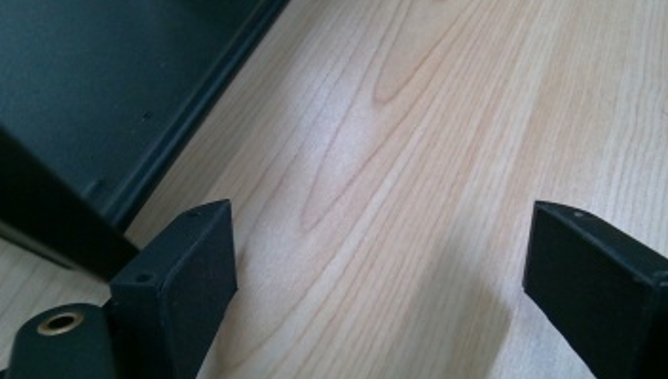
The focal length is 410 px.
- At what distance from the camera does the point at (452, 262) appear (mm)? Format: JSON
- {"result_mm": 112}
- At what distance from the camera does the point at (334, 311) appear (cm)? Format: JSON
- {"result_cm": 10.4}
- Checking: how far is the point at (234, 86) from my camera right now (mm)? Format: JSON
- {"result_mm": 134}
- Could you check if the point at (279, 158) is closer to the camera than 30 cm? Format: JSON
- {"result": true}
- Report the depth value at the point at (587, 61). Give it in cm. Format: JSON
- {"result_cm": 15.1}
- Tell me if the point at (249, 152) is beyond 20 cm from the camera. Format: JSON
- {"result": false}
